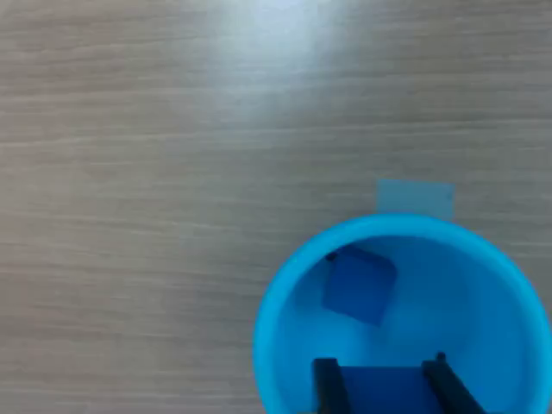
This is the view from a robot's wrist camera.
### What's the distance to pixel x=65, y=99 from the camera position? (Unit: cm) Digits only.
26.4

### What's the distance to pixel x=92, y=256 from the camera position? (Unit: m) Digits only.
0.271

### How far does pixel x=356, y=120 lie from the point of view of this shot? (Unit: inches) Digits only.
9.6

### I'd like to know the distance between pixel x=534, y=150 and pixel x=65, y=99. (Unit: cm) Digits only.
22.2

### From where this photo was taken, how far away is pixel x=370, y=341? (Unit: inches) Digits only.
9.9

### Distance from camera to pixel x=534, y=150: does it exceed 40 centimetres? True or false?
false

